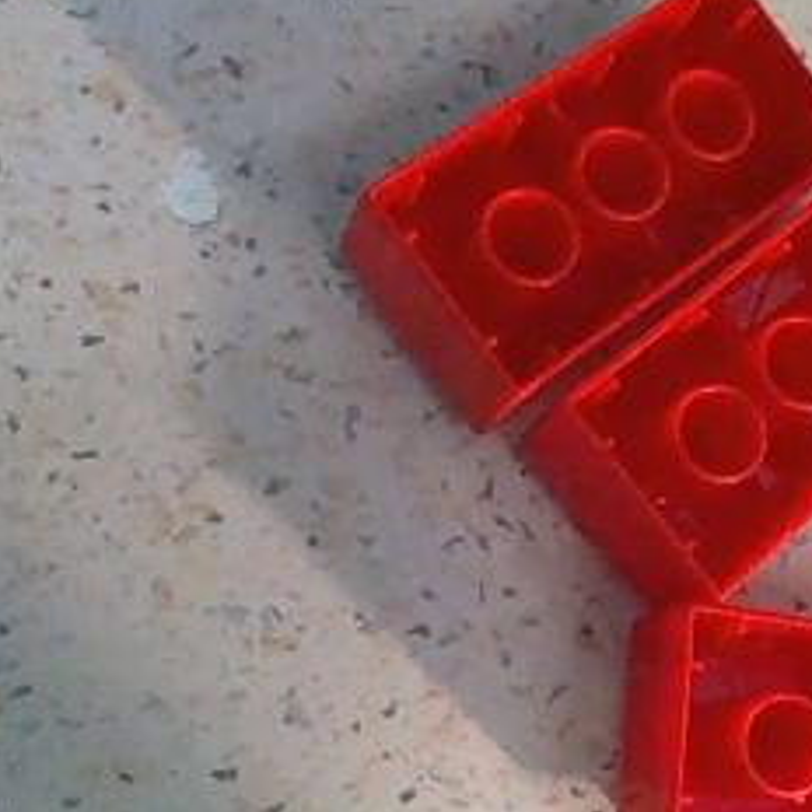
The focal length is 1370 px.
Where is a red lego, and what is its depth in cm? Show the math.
Position in the image: (509, 250)
Endpoints: (396, 330), (788, 47)
Size in the image = sqrt((788 - 396)^2 + (330 - 47)^2) = 483 px
True size: about 6.6 cm
Distance = focal length * true size / size in the image = 1370 * 6.6 / 483 = 18.7 cm
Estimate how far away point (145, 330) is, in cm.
17.7
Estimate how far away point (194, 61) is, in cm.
18.4
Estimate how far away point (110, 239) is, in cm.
17.8
